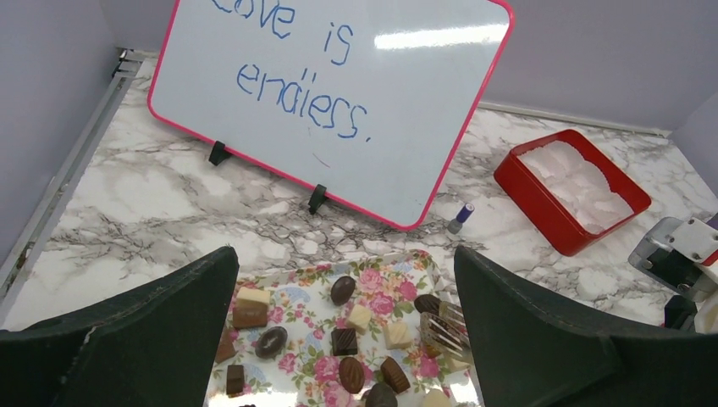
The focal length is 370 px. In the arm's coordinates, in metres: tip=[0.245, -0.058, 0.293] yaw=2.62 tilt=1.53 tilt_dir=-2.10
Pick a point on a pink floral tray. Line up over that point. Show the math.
Pink floral tray: pixel (292, 381)
Going straight down, the gripper lands at: (297, 395)
Offset right in the picture ~ -0.005 m
Offset up in the picture ~ 0.013 m
Picture right, in the arm's axes = (cos(yaw), sin(yaw)) = (cos(2.62), sin(2.62)) = (-0.867, 0.498)
Picture up, in the arm's axes = (-sin(yaw), cos(yaw)) = (-0.498, -0.867)
Move = offset right * picture right + offset up * picture up = -0.005 * (-0.867, 0.498) + 0.013 * (-0.498, -0.867) = (-0.002, -0.014) m
Goal = tip + move = (0.245, -0.058) + (-0.002, -0.014) = (0.243, -0.072) m
Distance to move = sqrt((-0.002)**2 + (-0.014)**2) = 0.014 m
Lined up before the move (within 0.02 m)? 0.014 < 0.02, so yes
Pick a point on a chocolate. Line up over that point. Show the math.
Chocolate: pixel (270, 345)
Going straight down, the gripper lands at: (297, 395)
Offset right in the picture ~ -0.031 m
Offset up in the picture ~ 0.042 m
Picture right, in the arm's axes = (cos(yaw), sin(yaw)) = (cos(2.62), sin(2.62)) = (-0.867, 0.498)
Picture up, in the arm's axes = (-sin(yaw), cos(yaw)) = (-0.498, -0.867)
Move = offset right * picture right + offset up * picture up = -0.031 * (-0.867, 0.498) + 0.042 * (-0.498, -0.867) = (0.006, -0.052) m
Goal = tip + move = (0.245, -0.058) + (0.006, -0.052) = (0.251, -0.110) m
Distance to move = sqrt(0.006**2 + (-0.052)**2) = 0.052 m
Lined up before the move (within 0.02 m)? 0.052 >= 0.02, so no
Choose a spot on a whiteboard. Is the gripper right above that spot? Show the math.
Whiteboard: pixel (333, 85)
Going straight down, the gripper lands at: (297, 395)
Offset right in the picture ~ 0.005 m
Offset up in the picture ~ 0.336 m
Picture right, in the arm's axes = (cos(yaw), sin(yaw)) = (cos(2.62), sin(2.62)) = (-0.867, 0.498)
Picture up, in the arm's axes = (-sin(yaw), cos(yaw)) = (-0.498, -0.867)
Move = offset right * picture right + offset up * picture up = 0.005 * (-0.867, 0.498) + 0.336 * (-0.498, -0.867) = (-0.172, -0.289) m
Goal = tip + move = (0.245, -0.058) + (-0.172, -0.289) = (0.073, -0.347) m
Distance to move = sqrt((-0.172)**2 + (-0.289)**2) = 0.336 m
Lined up (within 0.02 m)? 0.336 >= 0.02, so no
